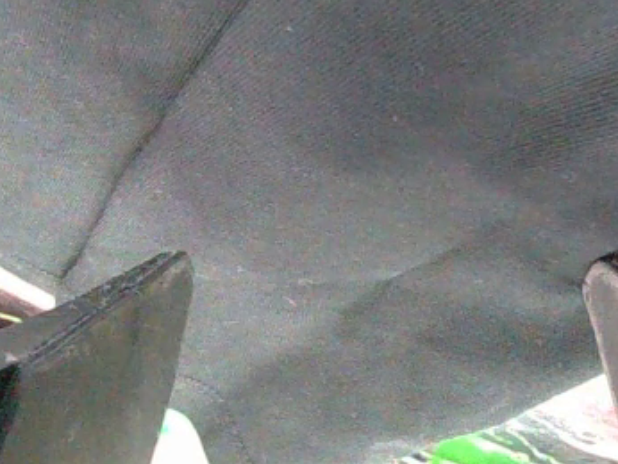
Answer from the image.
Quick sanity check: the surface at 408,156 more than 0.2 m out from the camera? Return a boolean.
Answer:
False
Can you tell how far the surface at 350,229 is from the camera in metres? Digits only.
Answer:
0.156
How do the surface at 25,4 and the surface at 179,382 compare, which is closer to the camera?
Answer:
surface at 25,4
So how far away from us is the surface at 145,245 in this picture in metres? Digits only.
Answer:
0.205
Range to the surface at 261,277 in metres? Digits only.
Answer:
0.189
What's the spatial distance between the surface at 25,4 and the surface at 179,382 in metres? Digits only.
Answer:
0.142
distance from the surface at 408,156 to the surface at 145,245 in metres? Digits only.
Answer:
0.099
